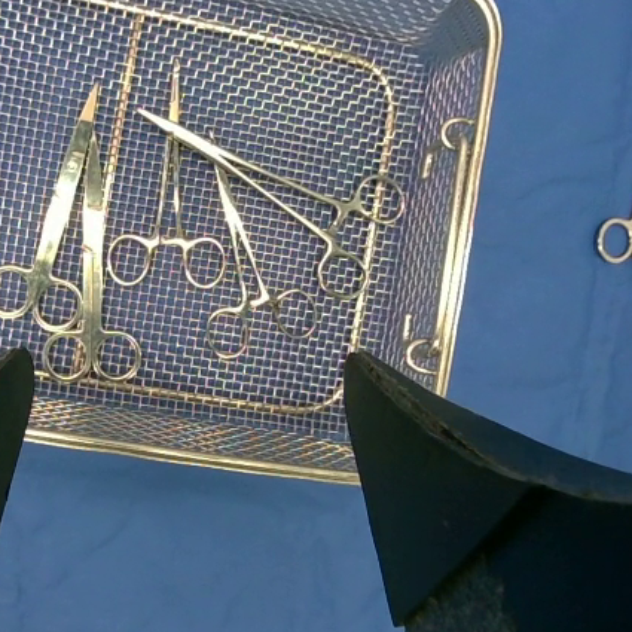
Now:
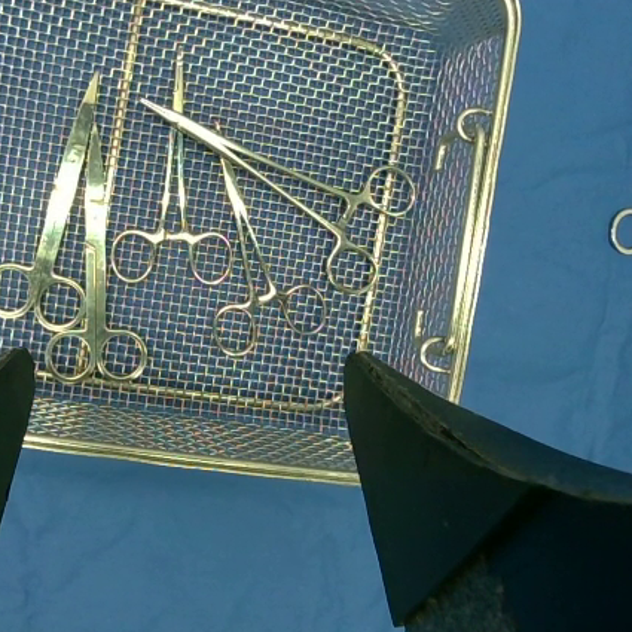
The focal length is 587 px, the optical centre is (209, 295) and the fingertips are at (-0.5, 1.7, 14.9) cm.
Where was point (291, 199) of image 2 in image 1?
[283, 206]
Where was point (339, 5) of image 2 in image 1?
[330, 21]
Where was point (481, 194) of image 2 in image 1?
[464, 199]
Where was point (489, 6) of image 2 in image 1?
[472, 21]
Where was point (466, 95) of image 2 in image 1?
[451, 107]
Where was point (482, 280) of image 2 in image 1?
[466, 284]
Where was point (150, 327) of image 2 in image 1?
[145, 329]
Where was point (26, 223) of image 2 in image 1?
[26, 227]
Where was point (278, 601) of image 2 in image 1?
[271, 604]
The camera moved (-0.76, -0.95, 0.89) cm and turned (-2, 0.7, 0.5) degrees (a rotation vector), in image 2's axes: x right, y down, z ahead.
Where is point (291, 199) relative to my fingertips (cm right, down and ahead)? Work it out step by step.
Same point in image 1: (283, 206)
Lens distortion: small
With the camera's turn undone = (283, 206) rotated by (2, -0.7, -0.5) degrees = (275, 184)
Disparity in x = 275 - 291 = -16 px
Pixels from centre = 275 - 209 = 66 px
Depth = (focal length * move right - pixels from centre * move ahead) / disparity = (587 * (-0.76) - 66 * 0.89) / (-16) = (-446.12 - 58.74) / (-16) = -504.86 / (-16) = 31.6 cm
Right of the camera = (x - centre x) * depth / focal length = (291 - 209) * 31.6 / 587 = 4.4 cm
Down from the camera = (y - centre y) * depth / focal length = (199 - 295) * 31.6 / 587 = -5.2 cm
From the fingertips = (right, down, depth) - fingertips = (4.4, -5.2, 31.6) - (-0.5, 1.7, 14.9) = (4.9, -6.9, 16.7) cm
Between the fingers? no
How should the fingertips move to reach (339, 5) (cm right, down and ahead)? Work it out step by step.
Same point in image 1: (330, 21)
Lens distortion: small
With the camera's turn undone = (330, 21) rotated by (2, -0.7, -0.5) degrees = (322, -5)
Disparity in x = 322 - 339 = -17 px
Pixels from centre = 322 - 209 = 113 px
Depth = (focal length * move right - pixels from centre * move ahead) / disparity = (587 * (-0.76) - 113 * 0.89) / (-17) = (-446.12 - 100.57) / (-17) = -546.69 / (-17) = 32.2 cm
Right of the camera ~ 7.2 cm
Down from the camera ~ -16.1 cm
From the fingertips = (right, down, depth) - fingertips = (7.2, -16.1, 32.2) - (-0.5, 1.7, 14.9) = (7.7, -17.8, 17.3) cm
Between the fingers? no
